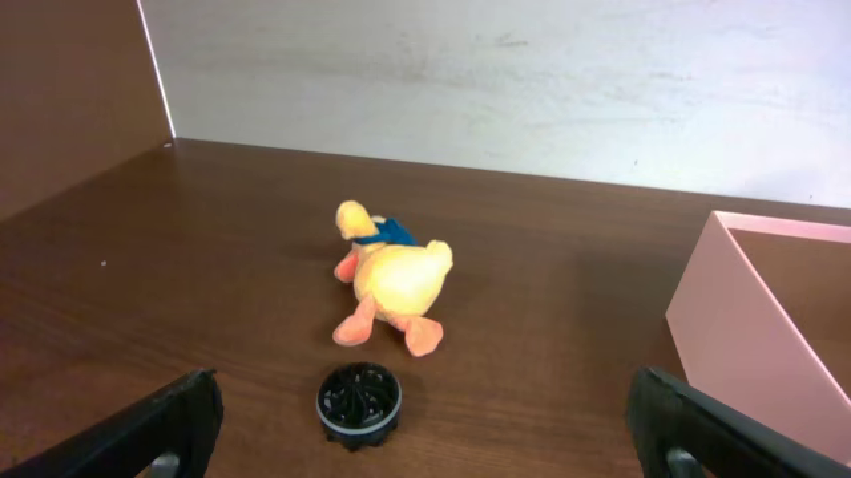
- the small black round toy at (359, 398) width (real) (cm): 4.9
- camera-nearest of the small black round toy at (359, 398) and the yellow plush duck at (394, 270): small black round toy
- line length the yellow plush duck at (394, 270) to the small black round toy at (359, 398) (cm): 9.8
